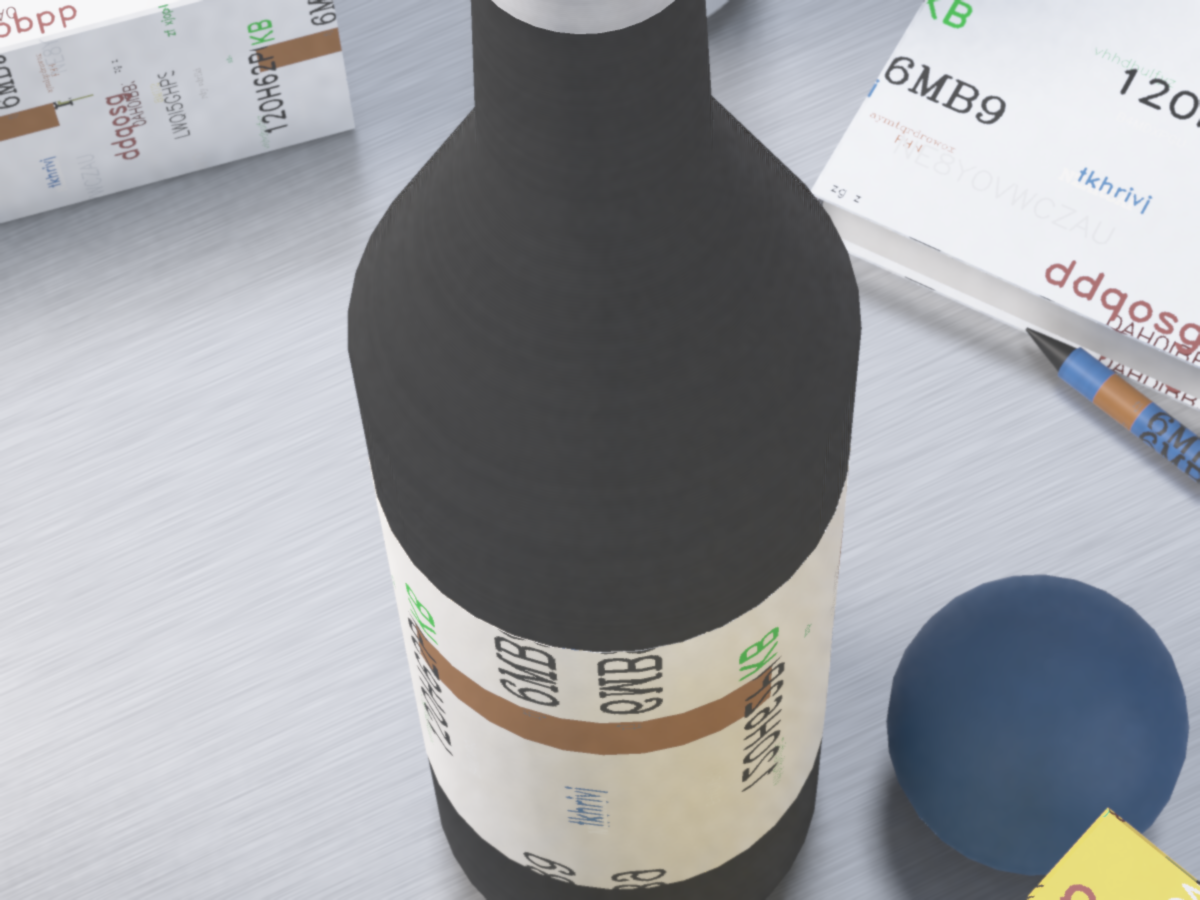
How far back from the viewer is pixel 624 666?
0.508m

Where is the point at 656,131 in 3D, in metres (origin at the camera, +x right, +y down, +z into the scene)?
(0.007, -0.040, 0.417)

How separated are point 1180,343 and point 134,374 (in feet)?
0.715

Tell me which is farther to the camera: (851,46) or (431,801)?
(851,46)

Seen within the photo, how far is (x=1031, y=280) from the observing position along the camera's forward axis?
0.681 m

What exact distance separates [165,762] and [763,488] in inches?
8.77

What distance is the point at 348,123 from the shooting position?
719 mm

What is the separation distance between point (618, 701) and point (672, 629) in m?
0.027

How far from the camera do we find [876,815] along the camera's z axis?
649 mm

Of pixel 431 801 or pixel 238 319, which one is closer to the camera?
pixel 431 801

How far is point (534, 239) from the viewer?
43.7cm

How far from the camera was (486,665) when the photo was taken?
0.522 meters

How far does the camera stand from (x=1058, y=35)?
0.707 m

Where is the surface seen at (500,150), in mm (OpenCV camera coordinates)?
(-13, -39, 426)

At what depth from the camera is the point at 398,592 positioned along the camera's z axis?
21.32 inches

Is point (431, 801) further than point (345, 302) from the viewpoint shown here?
No

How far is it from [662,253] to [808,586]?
0.320 feet

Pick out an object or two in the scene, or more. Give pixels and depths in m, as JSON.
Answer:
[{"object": "ball", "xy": [1035, 720], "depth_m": 0.598}]
